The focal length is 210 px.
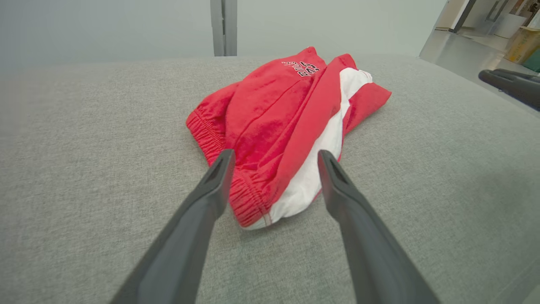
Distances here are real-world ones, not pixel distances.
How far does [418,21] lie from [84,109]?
1206 mm

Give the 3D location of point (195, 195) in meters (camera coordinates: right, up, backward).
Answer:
(-0.028, -0.019, -0.076)

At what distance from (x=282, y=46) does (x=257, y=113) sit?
25.10 inches

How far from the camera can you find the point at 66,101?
0.23 metres

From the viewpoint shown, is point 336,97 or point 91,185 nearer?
point 91,185

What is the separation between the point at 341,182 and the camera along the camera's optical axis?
82mm

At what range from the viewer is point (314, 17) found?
70.6 cm

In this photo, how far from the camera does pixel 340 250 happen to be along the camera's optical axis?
0.15 m

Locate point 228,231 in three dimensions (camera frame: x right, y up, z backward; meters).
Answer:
(-0.031, -0.063, -0.149)

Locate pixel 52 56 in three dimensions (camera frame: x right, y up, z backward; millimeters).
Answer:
(-572, 232, -502)

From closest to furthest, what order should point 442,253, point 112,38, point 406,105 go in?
point 442,253, point 406,105, point 112,38

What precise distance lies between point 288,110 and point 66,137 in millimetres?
215

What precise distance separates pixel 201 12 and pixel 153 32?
14.5cm

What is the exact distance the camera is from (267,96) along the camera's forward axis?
203mm

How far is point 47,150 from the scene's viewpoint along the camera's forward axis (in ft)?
0.57

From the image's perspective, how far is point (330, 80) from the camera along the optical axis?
0.23 meters

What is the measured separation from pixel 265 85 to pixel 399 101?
0.23 meters

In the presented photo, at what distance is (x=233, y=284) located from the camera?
12.9cm

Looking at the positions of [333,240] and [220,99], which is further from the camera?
[220,99]

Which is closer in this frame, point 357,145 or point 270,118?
point 270,118

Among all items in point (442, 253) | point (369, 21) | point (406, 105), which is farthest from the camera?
point (369, 21)

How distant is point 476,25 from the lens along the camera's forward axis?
3.18 metres

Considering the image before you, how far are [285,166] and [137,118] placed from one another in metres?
0.17
